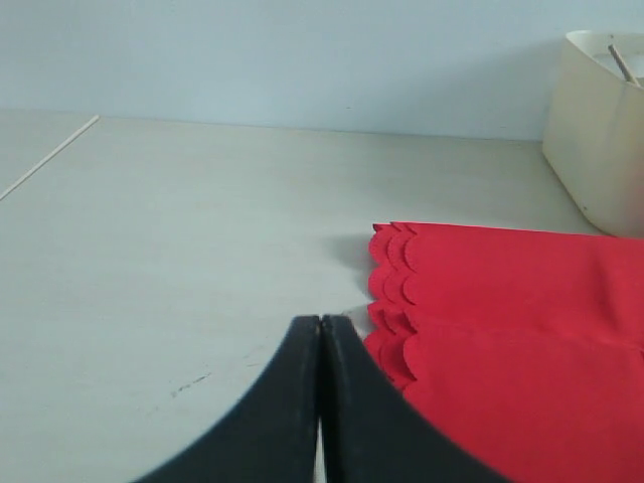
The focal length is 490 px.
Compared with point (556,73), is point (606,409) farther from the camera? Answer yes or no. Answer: no
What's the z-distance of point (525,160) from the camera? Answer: roughly 615 mm
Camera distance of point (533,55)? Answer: roughly 601 mm
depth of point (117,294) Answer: roughly 391 mm
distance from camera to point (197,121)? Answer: roughly 684 mm
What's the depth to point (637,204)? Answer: roughly 447 mm
